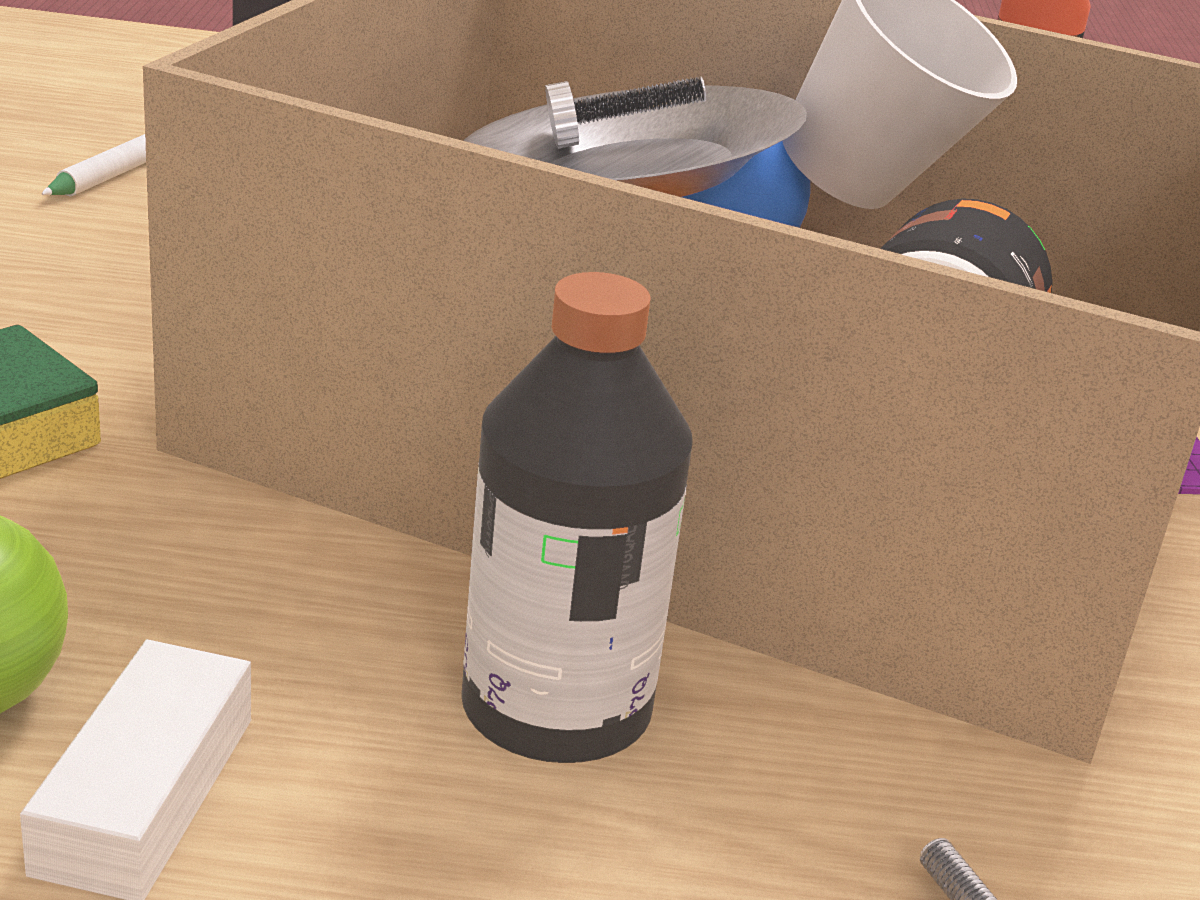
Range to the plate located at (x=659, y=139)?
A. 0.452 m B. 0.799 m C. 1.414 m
B
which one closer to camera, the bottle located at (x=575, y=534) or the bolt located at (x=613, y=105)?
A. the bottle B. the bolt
A
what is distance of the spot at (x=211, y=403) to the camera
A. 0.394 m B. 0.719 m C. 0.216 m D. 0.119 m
B
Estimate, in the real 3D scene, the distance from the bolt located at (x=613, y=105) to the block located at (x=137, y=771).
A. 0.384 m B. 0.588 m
A
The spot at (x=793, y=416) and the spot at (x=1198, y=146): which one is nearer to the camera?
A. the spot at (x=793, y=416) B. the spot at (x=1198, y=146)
A
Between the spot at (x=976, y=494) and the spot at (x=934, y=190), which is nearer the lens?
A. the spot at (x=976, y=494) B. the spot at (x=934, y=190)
A
